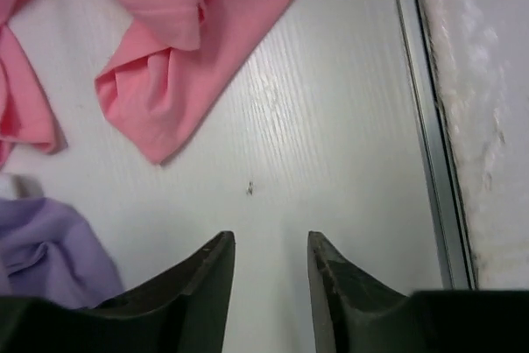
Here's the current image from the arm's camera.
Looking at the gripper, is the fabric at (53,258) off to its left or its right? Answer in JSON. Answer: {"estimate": "left"}
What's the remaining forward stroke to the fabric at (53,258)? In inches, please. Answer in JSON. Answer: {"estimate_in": 1.7}
